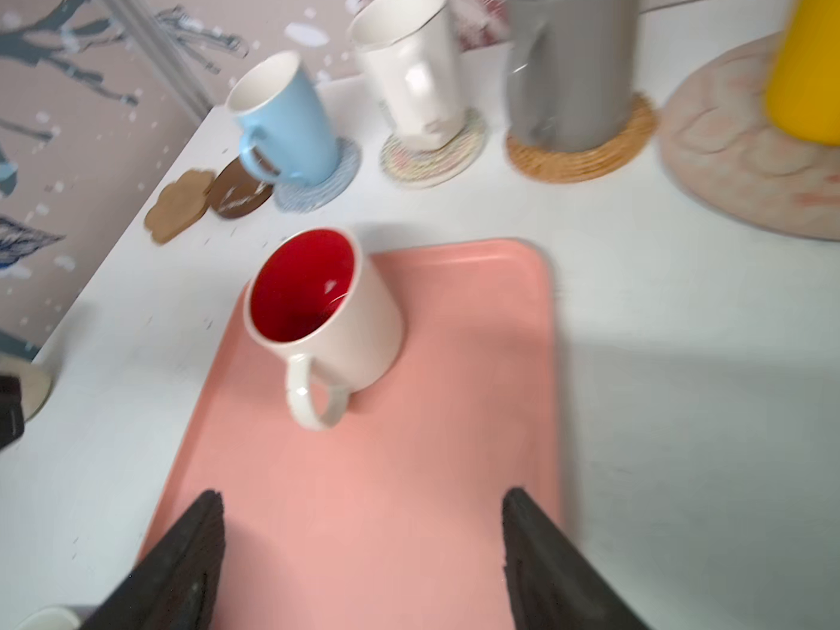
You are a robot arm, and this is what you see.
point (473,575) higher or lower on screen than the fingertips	Lower
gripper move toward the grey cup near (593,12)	Right: 5 inches, up: 4 inches, forward: 8 inches
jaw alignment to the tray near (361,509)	Right: 0 inches, down: 6 inches
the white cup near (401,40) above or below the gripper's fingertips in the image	Above
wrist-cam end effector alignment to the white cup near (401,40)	Right: 1 inch, up: 4 inches
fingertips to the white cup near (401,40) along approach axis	11 inches
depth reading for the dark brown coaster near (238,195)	19 inches
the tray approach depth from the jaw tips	4 inches
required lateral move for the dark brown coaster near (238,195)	Left
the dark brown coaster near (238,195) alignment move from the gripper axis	Left: 6 inches, down: 2 inches
